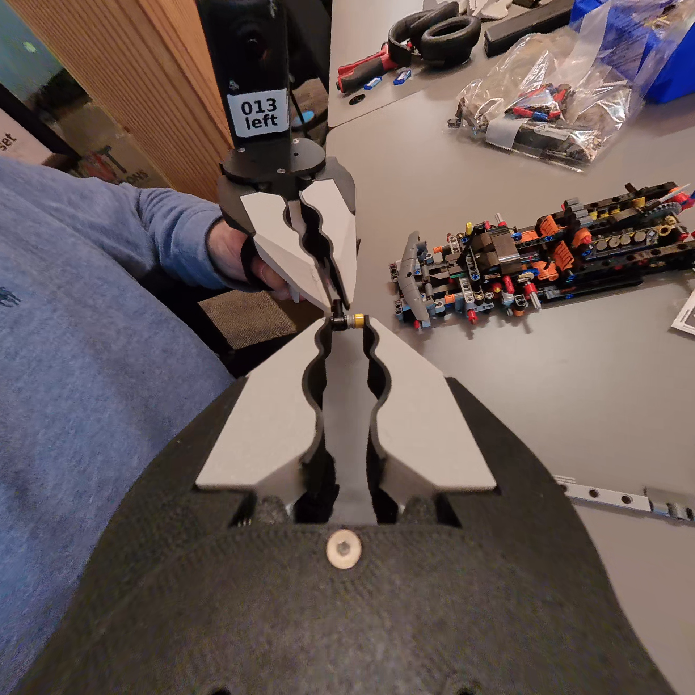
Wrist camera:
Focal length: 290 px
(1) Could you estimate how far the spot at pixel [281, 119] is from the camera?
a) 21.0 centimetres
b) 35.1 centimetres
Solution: a
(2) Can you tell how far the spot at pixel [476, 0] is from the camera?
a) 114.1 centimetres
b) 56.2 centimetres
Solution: b
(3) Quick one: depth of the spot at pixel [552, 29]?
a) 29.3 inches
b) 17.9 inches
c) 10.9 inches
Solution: b
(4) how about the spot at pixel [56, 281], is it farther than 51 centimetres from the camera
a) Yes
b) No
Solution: b
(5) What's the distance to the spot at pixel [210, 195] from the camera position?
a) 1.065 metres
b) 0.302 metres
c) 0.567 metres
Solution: c
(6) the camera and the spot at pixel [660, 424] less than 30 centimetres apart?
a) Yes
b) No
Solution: a
